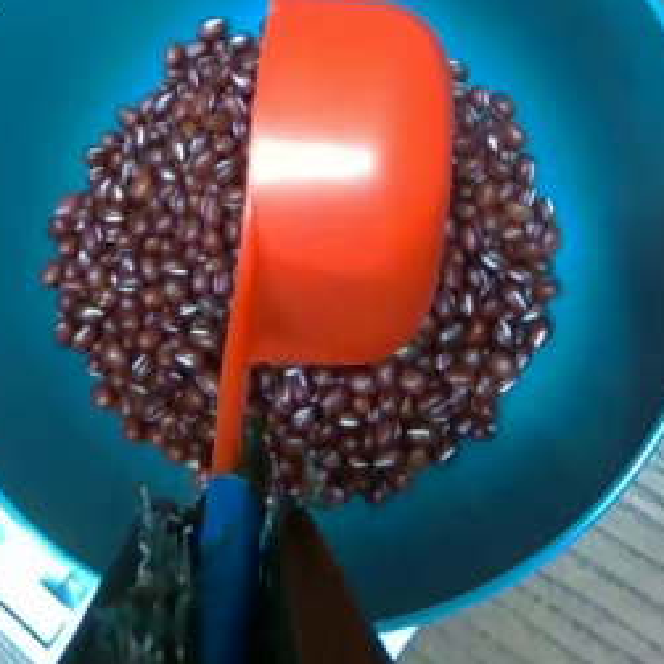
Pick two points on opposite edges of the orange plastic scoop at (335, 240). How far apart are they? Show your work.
Real size ≈ 2.9 cm
Endpoints: (245, 229), (440, 253)
Apparent size = √((440 - 245)² + (253 - 229)²) = 196 px
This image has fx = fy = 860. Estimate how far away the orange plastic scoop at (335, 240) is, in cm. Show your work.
Distance = focal length · real size / apparent size = 860 · 2.9 / 196 = 12.7 cm
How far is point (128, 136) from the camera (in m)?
0.24
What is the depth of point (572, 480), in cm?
16.6
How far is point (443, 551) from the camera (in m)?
0.17
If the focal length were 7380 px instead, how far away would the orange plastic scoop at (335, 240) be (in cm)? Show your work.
Distance = focal length · real size / apparent size = 7380 · 2.9 / 196 = 109.2 cm
